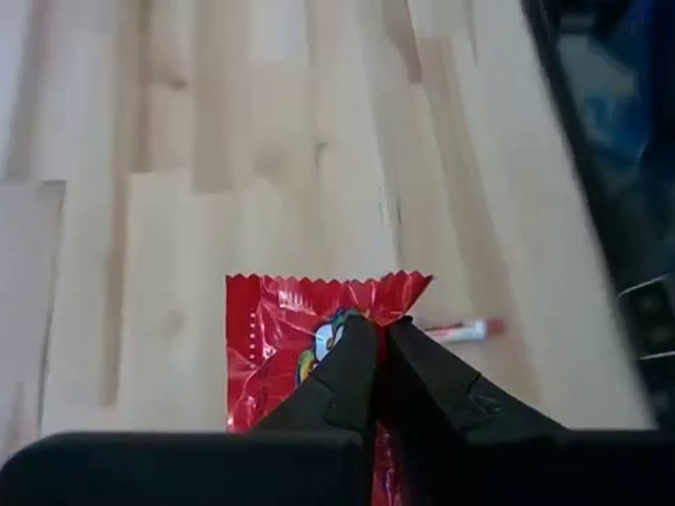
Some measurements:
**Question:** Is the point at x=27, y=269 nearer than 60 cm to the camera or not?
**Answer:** Yes

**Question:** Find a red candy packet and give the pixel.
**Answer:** x=287, y=350

